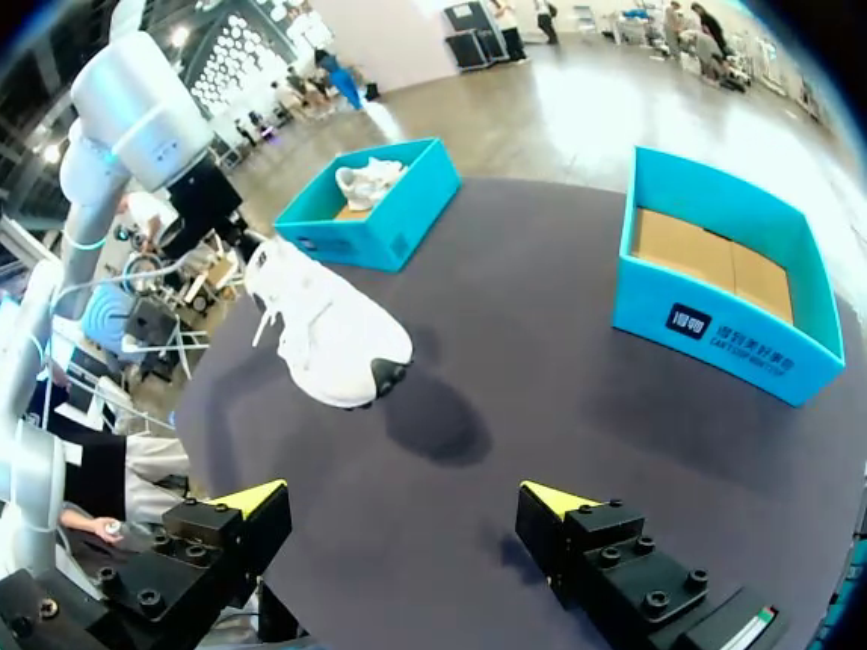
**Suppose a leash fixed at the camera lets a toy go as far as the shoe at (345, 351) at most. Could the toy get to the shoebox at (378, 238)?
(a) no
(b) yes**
(a) no

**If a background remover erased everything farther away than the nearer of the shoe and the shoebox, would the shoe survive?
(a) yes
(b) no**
(a) yes

